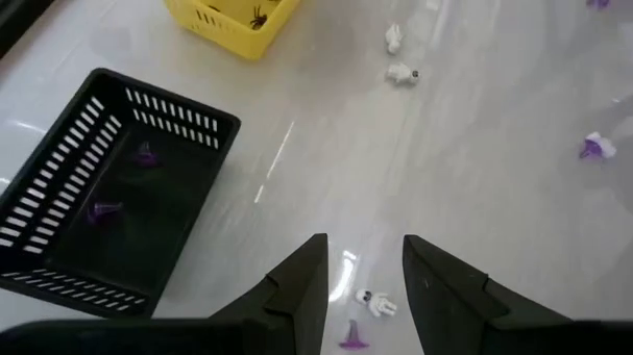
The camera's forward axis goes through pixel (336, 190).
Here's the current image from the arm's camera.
Assuming camera axes x right, y down, z forward, what's the position vector of the white skeleton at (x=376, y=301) with respect to the gripper fingertips, in millimeters?
Answer: (23, 72, 170)
